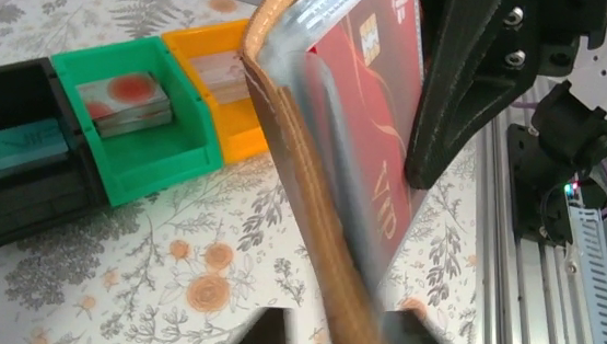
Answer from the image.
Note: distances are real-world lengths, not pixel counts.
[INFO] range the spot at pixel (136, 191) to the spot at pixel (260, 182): 5 inches
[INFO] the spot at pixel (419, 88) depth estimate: 6 inches
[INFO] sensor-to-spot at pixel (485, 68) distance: 7 inches
